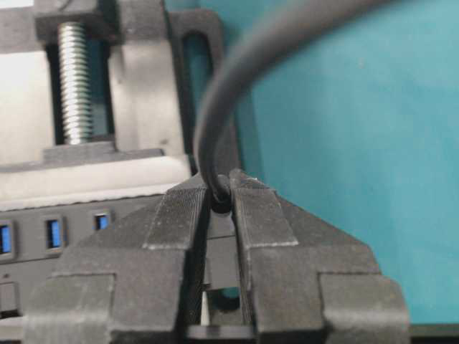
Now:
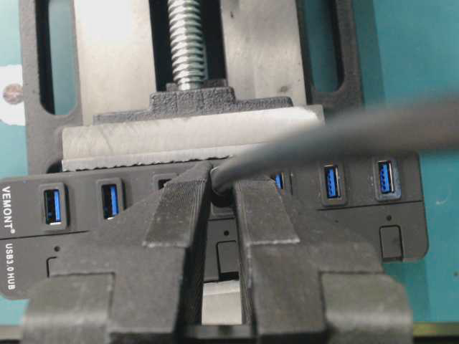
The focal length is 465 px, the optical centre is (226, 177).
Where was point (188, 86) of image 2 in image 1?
[78, 141]
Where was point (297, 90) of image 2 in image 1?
[176, 142]
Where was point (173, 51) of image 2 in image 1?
[64, 112]
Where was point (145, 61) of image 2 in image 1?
[44, 120]
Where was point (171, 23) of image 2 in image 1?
[62, 88]
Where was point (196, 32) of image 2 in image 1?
[85, 97]
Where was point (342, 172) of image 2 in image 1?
hidden
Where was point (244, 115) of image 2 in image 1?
[122, 163]
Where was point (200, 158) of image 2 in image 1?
[83, 200]
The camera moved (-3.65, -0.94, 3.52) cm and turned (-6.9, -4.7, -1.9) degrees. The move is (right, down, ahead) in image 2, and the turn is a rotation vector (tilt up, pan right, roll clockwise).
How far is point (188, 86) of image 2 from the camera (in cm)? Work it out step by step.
Match in image 1: (78, 141)
Lens distortion: small
Corrected for the turn = (78, 141) rotated by (6.9, 4.7, 1.9) degrees = (119, 81)
Disparity in x = 119 − 188 = -69 px
Pixels from centre = 119 − 226 = -107 px
Depth = (focal length × move right − pixels from centre × move ahead) ÷ disparity = (465 × (-3.65) − (-107) × 3.52) ÷ (-69) = (-1697.25 − (-376.64)) ÷ (-69) = -1320.61 ÷ (-69) = 19.1 cm
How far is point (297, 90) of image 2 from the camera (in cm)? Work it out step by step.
Match in image 1: (176, 142)
Lens distortion: small
Corrected for the turn = (176, 142) rotated by (6.9, 4.7, 1.9) degrees = (216, 84)
Disparity in x = 216 − 297 = -81 px
Pixels from centre = 216 − 226 = -10 px
Depth = (focal length × move right − pixels from centre × move ahead) ÷ disparity = (465 × (-3.65) − (-10) × 3.52) ÷ (-81) = (-1697.25 − (-35.2)) ÷ (-81) = -1662.05 ÷ (-81) = 20.5 cm
